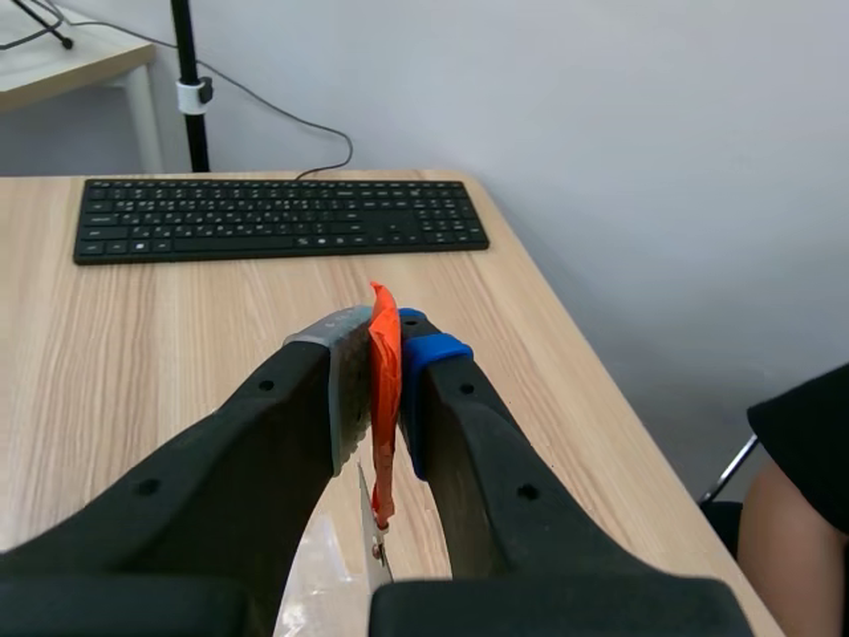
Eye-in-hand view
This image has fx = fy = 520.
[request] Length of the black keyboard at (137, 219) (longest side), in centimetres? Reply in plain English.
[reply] Measured end to end, the black keyboard at (137, 219) is approximately 40.8 centimetres.
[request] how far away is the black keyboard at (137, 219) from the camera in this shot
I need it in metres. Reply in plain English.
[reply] From the viewpoint of this photo, the black keyboard at (137, 219) is 0.497 metres away.
